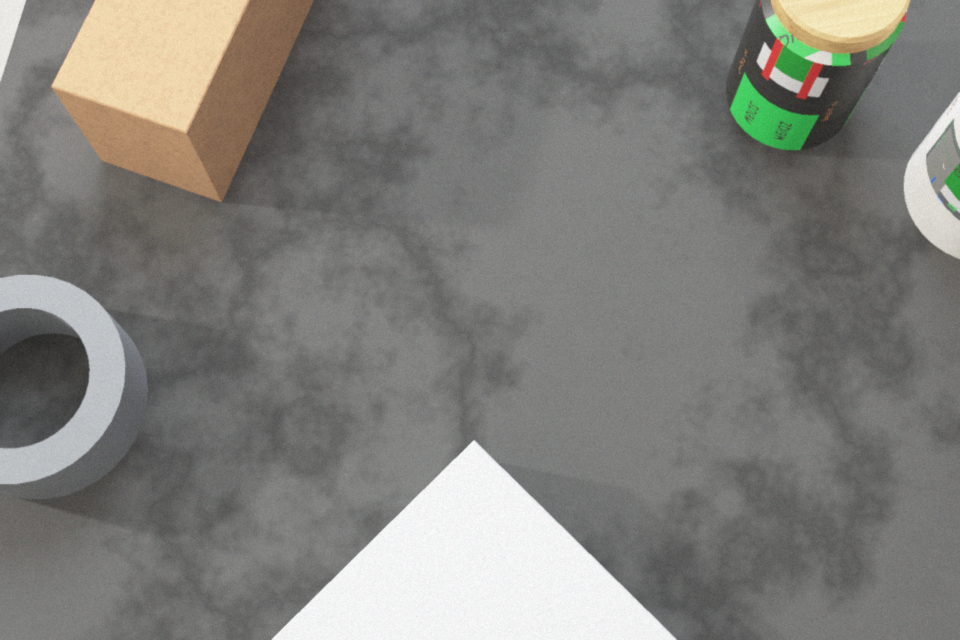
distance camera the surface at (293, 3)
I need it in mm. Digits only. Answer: 768
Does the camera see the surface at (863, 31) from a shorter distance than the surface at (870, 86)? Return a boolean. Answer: True
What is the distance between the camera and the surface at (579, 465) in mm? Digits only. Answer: 719
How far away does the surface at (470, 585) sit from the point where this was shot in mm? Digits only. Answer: 655
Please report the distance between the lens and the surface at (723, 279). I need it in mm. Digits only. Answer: 750
